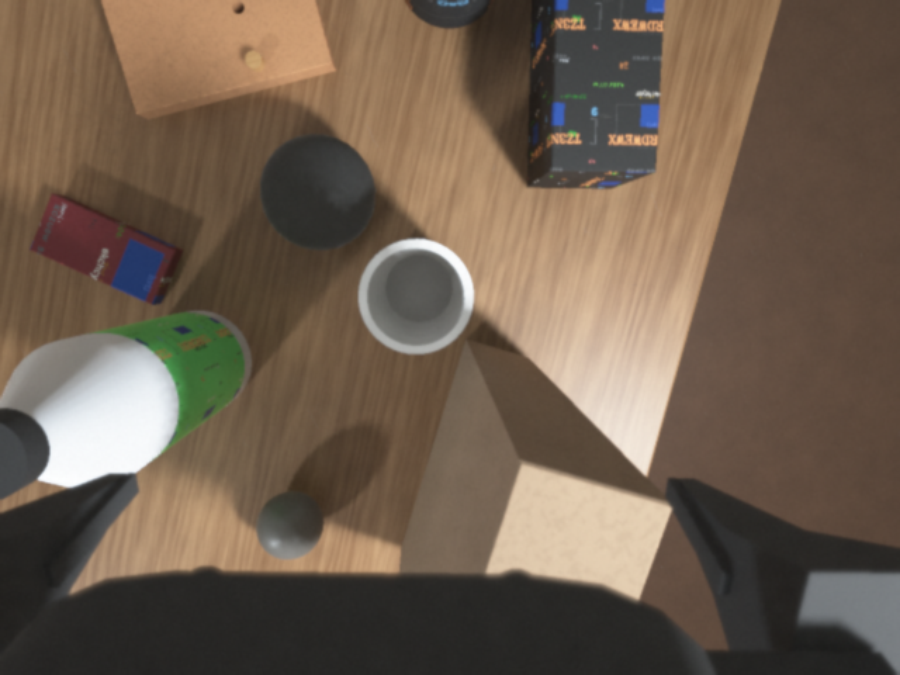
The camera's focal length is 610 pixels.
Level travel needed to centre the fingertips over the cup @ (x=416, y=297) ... 2.3 cm
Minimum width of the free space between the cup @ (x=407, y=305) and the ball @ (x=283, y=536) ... 12.5 cm
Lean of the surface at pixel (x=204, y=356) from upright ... 0°
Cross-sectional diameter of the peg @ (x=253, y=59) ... 1.0 cm
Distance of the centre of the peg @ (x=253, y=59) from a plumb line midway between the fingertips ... 18.6 cm
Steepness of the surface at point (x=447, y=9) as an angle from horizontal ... 88°
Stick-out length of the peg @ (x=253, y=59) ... 0.7 cm
